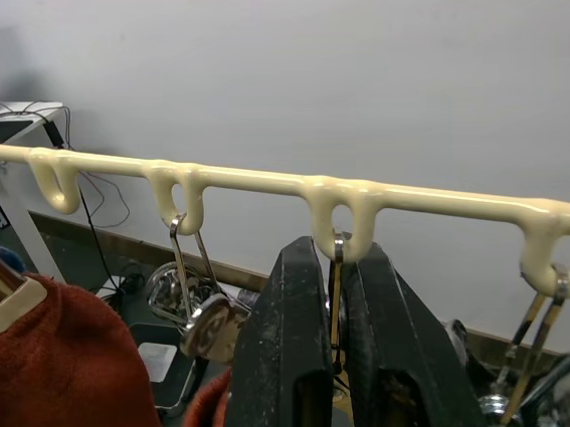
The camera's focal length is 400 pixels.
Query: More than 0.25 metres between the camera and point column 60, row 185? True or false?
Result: false
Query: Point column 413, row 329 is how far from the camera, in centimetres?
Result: Depth: 6.6 centimetres.
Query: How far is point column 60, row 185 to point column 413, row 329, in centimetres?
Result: Close to 10.1 centimetres.
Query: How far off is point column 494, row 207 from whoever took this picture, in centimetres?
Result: Roughly 7.6 centimetres.
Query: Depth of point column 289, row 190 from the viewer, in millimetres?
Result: The depth is 89 millimetres.
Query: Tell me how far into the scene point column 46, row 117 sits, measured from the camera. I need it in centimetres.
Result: 91.4 centimetres.
